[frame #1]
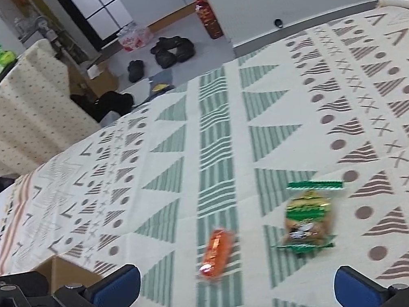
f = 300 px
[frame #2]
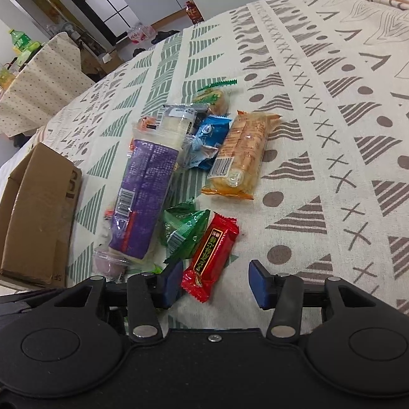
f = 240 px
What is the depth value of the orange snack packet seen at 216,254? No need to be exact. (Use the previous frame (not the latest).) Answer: 0.31 metres.
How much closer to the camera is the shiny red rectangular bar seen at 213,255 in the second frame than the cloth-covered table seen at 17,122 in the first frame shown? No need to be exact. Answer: 0.57 metres.
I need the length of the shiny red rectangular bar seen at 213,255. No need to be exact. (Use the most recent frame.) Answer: 0.07 metres.
